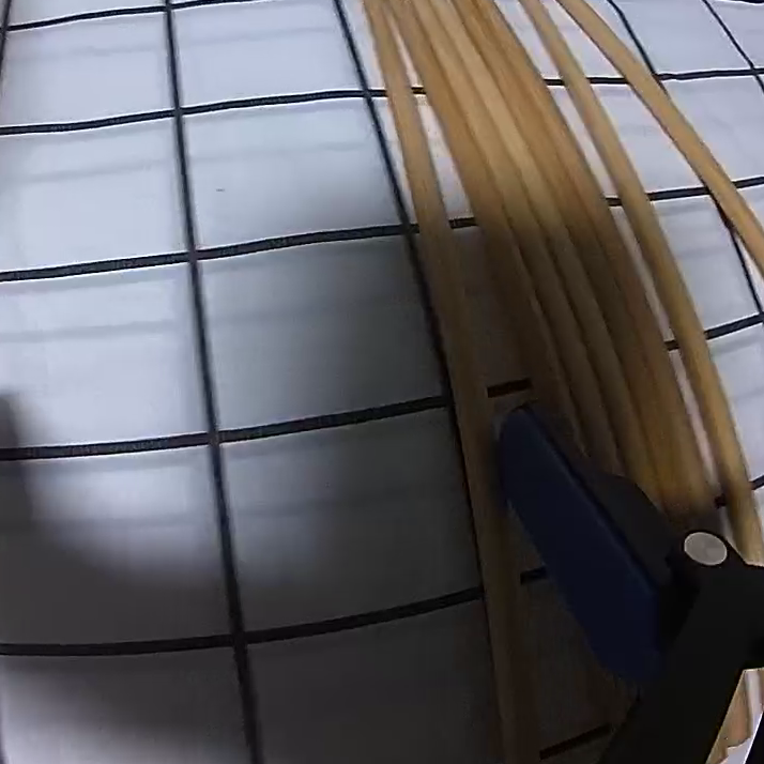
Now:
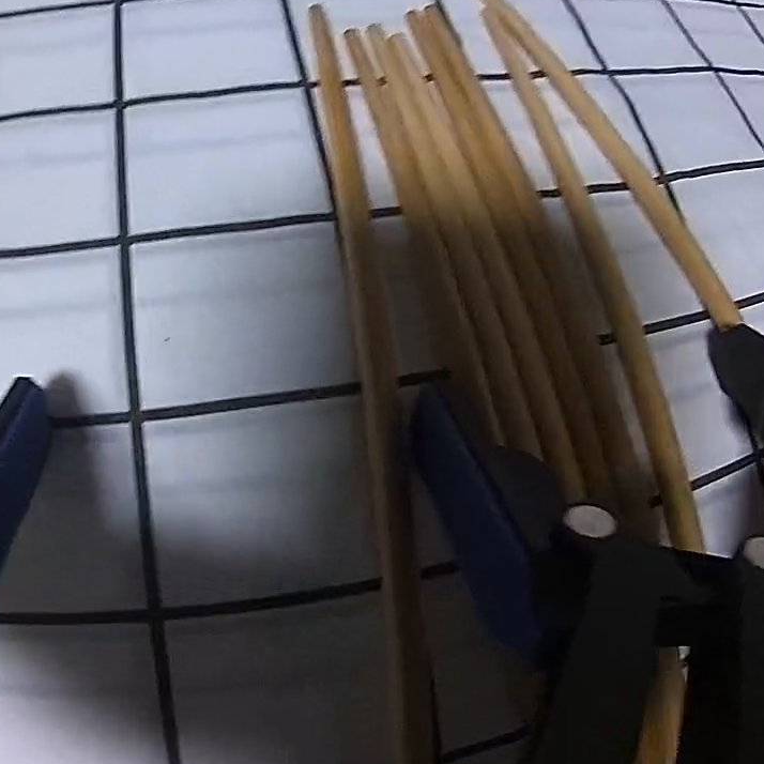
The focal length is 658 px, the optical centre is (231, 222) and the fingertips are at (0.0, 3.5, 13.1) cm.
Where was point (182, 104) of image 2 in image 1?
[225, 6]
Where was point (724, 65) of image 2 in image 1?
out of view
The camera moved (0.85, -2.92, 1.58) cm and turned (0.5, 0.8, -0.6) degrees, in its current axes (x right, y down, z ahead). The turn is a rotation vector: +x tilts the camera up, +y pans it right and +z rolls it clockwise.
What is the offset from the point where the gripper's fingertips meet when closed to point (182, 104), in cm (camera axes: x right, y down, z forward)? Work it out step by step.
In image 1: (225, 6)
Lens distortion: too large to triangulate
Depth by eye ~ 16.2 cm
Right of the camera = (x - centre x) * depth / focal length = (182 - 231) * 16.2 / 658 = -1.2 cm
Down from the camera = (y - centre y) * depth / focal length = (104 - 222) * 16.2 / 658 = -2.9 cm
From the fingertips = (right, down, depth) - fingertips = (-1.2, -2.9, 16.2) - (0.0, 3.5, 13.1) = (-1.2, -6.4, 3.1) cm
Between the fingers? no
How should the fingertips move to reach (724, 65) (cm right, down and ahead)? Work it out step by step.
In image 1: out of view, so can't triangulate
Depth by eye ~ 17.4 cm
Right of the camera ~ 16.9 cm
Down from the camera ~ -5.4 cm
From the fingertips = (right, down, depth) - fingertips = (16.9, -5.4, 17.4) - (0.0, 3.5, 13.1) = (16.9, -8.9, 4.3) cm
Between the fingers? no
